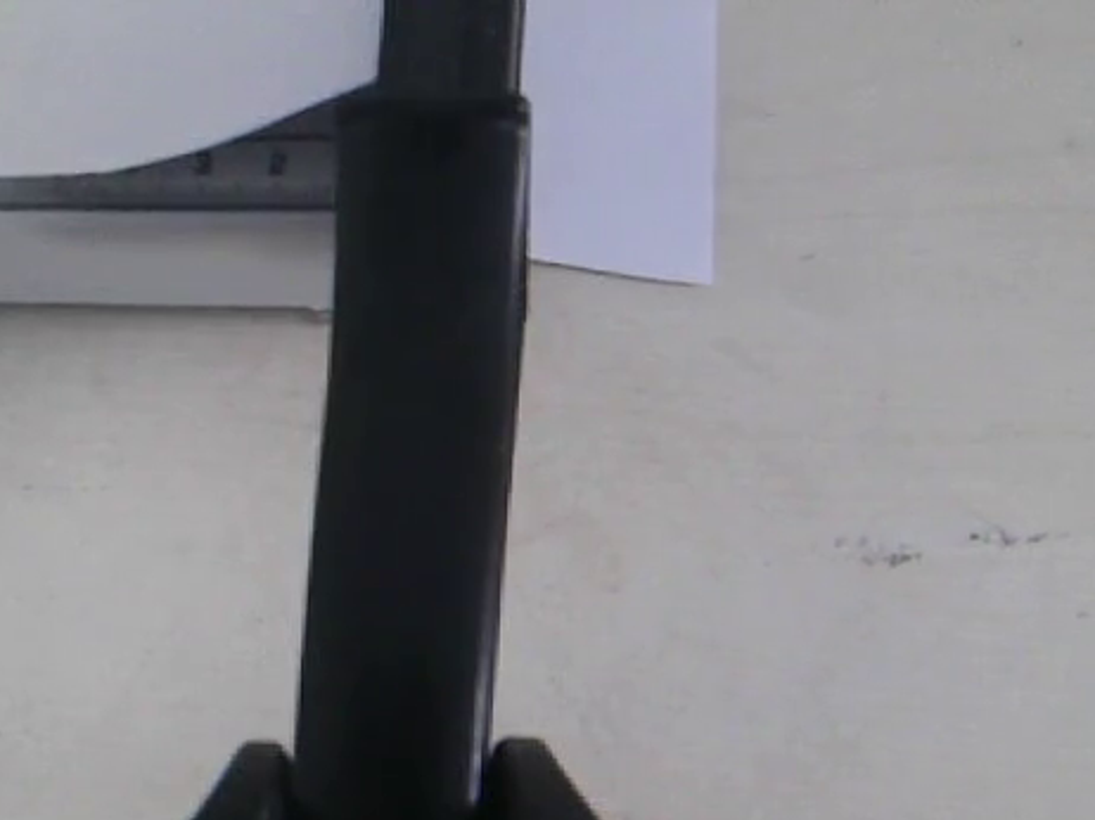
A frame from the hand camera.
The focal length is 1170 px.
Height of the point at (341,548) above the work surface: 3 in
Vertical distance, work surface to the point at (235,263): 1 in
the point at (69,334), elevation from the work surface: 0 in
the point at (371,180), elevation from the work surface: 3 in
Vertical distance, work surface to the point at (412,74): 3 in
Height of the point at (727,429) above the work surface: 0 in
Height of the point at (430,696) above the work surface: 3 in
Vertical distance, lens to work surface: 7 in
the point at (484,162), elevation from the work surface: 3 in
